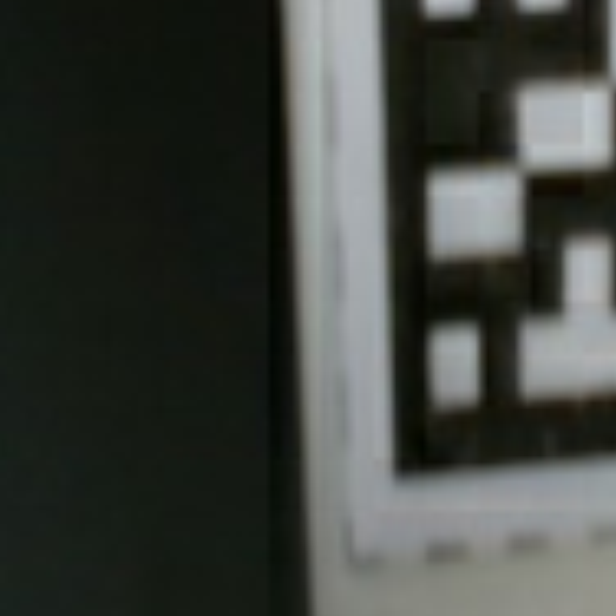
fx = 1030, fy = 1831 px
How far from the camera would you say pixel (285,389) is? [inches] No need to be exact. Answer in JSON.

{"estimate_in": 10}

How far from the camera would you say pixel (55,429) is? [inches] No need to be exact. Answer in JSON.

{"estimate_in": 10}

I want to know how far pixel (42,173) is from the camera. [inches] No need to be exact. Answer in JSON.

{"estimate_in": 10}

Pixel (42,173) and pixel (245,383): distance? [inches] No need to be exact. Answer in JSON.

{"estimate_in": 2}

